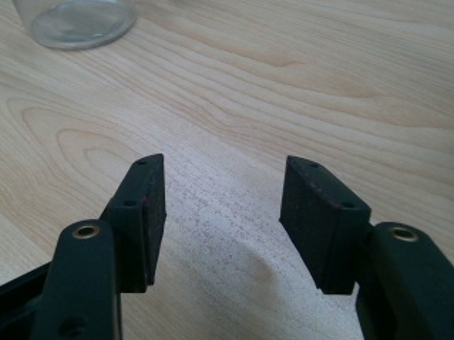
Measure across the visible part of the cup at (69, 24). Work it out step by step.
Physical size ≈ 7.0 cm
Opposite edges: (24, 24), (131, 24)
Size in the image = 131 − 24 = 107 px
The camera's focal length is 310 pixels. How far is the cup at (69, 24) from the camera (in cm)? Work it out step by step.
Distance = focal length × physical size ÷ size in the image = 310 × 7.0 ÷ 107 = 20.3 cm
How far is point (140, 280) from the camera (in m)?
0.076
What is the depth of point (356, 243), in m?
0.074
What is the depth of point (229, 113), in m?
0.171
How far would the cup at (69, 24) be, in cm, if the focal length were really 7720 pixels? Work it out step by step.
Distance = focal length × physical size ÷ size in the image = 7720 × 7.0 ÷ 107 = 505.0 cm
